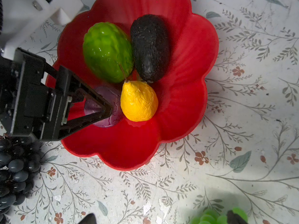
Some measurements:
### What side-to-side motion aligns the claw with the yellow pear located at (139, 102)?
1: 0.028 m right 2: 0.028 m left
2

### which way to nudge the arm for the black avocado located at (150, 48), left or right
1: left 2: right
1

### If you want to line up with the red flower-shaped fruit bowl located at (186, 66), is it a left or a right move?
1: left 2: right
2

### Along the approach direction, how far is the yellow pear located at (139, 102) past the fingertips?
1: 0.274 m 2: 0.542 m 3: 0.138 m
3

